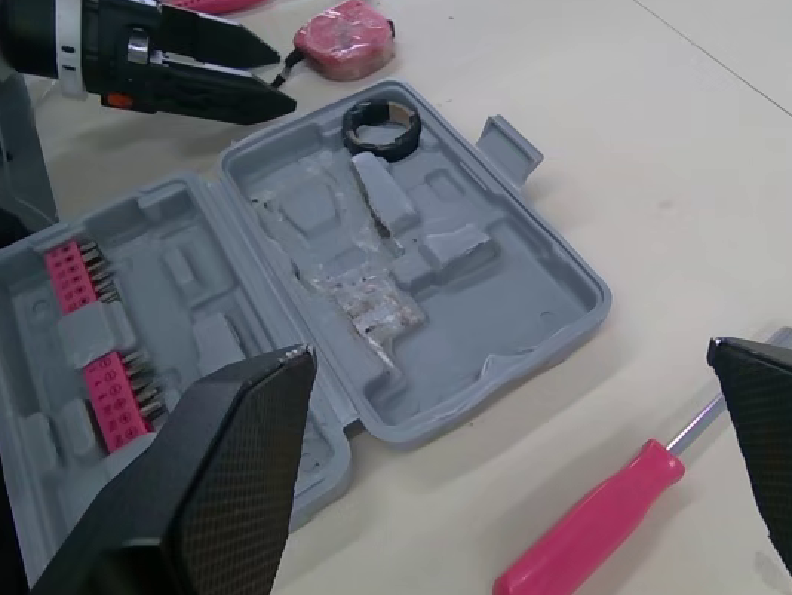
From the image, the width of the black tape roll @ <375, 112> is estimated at 4.3 cm.
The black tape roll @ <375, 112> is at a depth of 33.6 cm.
